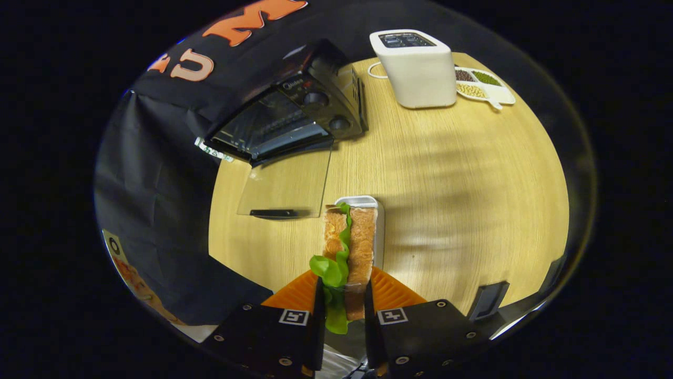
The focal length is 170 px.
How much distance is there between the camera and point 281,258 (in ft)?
1.133

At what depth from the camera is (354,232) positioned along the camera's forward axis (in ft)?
0.368

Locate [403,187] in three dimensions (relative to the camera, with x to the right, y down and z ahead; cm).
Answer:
(9.9, -1.7, 26.3)

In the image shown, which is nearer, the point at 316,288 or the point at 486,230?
the point at 316,288

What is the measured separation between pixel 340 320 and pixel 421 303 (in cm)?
6.8

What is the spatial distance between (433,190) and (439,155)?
0.227ft

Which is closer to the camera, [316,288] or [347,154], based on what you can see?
[316,288]

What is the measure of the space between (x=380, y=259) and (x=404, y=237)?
55mm

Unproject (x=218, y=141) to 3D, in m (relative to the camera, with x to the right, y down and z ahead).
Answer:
(-0.287, -0.148, 0.309)

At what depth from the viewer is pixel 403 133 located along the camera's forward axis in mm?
277

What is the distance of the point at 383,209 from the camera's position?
26.6 cm

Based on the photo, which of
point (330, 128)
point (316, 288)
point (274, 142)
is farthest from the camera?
point (274, 142)

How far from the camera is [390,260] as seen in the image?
249 millimetres

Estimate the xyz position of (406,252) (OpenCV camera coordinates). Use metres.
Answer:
(0.101, 0.100, 0.242)

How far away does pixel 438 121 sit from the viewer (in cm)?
24.9

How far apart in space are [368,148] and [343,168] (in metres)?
0.064

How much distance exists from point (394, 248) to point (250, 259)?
37.7 cm

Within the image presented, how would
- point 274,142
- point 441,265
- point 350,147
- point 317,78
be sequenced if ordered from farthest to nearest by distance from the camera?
point 274,142 > point 350,147 > point 441,265 > point 317,78

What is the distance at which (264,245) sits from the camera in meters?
0.375

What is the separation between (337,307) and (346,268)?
3.7cm

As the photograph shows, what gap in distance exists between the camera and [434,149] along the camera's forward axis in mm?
248

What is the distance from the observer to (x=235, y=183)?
499 mm
